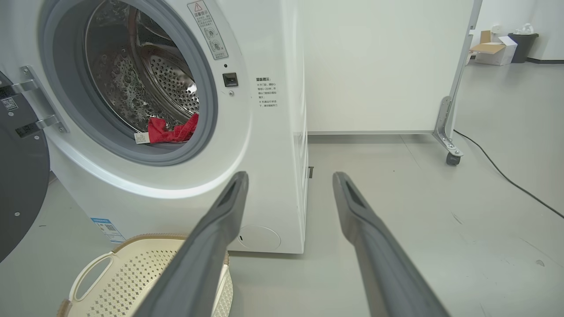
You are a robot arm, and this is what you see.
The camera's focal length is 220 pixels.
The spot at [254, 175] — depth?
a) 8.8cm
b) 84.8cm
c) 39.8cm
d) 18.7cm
c
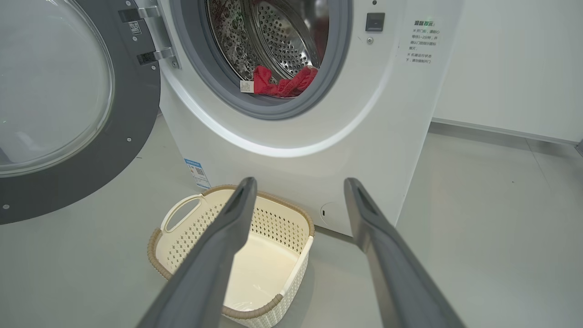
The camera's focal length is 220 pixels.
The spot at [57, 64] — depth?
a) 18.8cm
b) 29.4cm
b
